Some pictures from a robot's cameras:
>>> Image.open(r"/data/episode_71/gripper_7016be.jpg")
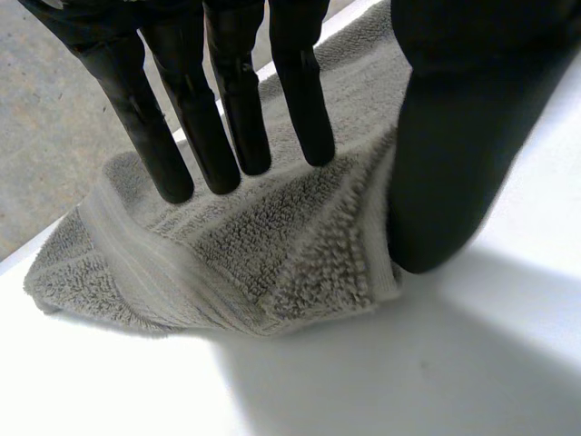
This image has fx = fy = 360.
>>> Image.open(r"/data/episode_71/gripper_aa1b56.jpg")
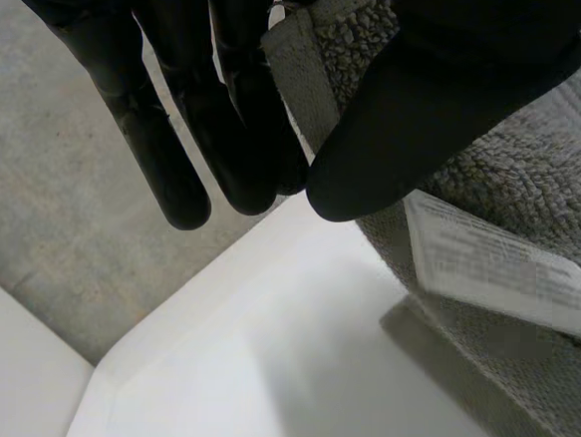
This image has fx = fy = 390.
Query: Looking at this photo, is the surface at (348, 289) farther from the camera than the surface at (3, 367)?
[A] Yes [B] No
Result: [B] No
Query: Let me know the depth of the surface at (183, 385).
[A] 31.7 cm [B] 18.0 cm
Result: [A] 31.7 cm
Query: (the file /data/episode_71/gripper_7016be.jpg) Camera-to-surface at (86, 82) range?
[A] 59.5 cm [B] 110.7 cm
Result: [A] 59.5 cm
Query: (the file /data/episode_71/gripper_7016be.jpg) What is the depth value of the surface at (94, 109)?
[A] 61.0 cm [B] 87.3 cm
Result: [A] 61.0 cm
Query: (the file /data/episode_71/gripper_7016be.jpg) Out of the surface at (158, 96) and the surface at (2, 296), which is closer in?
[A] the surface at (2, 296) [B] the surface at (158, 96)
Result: [A] the surface at (2, 296)
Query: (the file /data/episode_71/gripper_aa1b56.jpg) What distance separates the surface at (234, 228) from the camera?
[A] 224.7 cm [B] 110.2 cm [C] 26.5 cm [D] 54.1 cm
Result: [D] 54.1 cm
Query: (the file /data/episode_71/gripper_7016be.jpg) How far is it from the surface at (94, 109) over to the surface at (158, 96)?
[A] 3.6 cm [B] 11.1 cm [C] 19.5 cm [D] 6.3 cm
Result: [B] 11.1 cm
